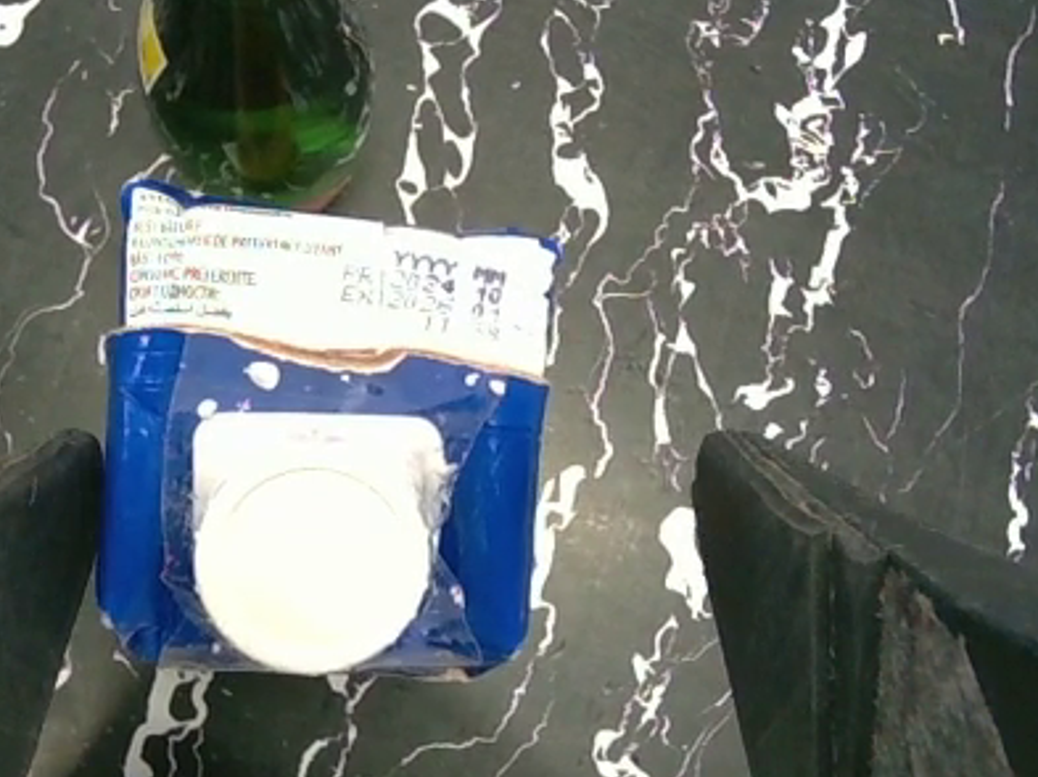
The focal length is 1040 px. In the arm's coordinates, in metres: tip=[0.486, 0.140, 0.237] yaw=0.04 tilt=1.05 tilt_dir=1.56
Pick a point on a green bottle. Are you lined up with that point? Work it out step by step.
Green bottle: pixel (252, 51)
Going straight down, the gripper lands at: (399, 449)
Gap right in the image ≈ -0.029 m
Gap up in the image ≈ 0.096 m
Image right, in the arm's axes = (cos(yaw), sin(yaw)) = (cos(0.04), sin(0.04)) = (0.999, 0.040)
Image up, in the arm's axes = (-sin(yaw), cos(yaw)) = (-0.040, 0.999)
Move = gap right · image right + gap up · image up = -0.029 · (0.999, 0.040) + 0.096 · (-0.040, 0.999) = (-0.033, 0.095) m
Target = tip + move = (0.486, 0.140) + (-0.033, 0.095) = (0.453, 0.235) m
Length of the move = √((-0.033)² + 0.095²) = 0.101 m
Lined up (within 0.02 m)? 0.101 ≥ 0.02, so no
